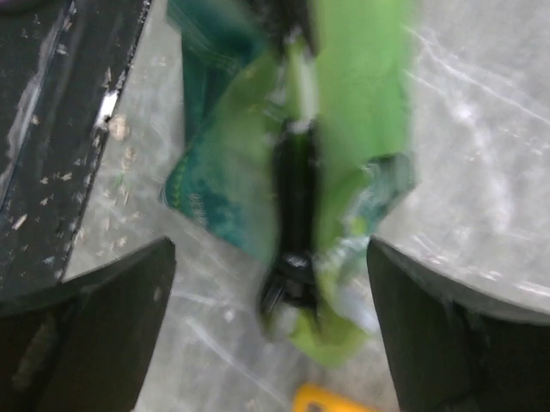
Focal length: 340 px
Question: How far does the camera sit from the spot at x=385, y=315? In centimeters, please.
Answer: 12.3 cm

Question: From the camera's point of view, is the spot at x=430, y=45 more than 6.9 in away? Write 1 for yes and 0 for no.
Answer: 1

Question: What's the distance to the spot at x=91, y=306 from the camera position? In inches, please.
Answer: 3.3 in

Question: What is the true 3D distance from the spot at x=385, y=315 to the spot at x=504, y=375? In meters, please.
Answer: 0.066 m

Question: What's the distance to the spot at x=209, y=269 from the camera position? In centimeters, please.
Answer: 25.8 cm

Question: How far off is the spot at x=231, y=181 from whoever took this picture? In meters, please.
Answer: 0.143 m

